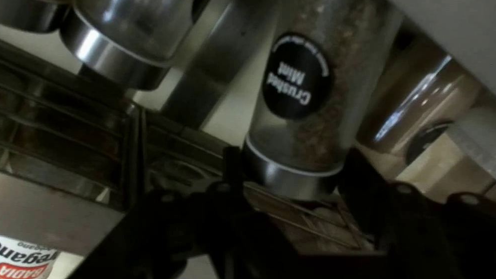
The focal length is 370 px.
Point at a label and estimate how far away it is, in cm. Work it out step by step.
Pixel: (299, 78)
Edges: (286, 118), (310, 40)
Size in the image = sqrt((310 - 286)**2 + (118 - 40)**2) = 82 px
Actual size ~ 2.9 cm
Depth = focal length * actual size / size in the image = 370 * 2.9 / 82 = 13.1 cm
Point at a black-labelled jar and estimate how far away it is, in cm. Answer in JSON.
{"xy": [339, 23], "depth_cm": 11.6}
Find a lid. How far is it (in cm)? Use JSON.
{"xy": [494, 136], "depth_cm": 17.6}
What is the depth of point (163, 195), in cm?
11.7
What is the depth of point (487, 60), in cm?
11.8
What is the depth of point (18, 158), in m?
0.123
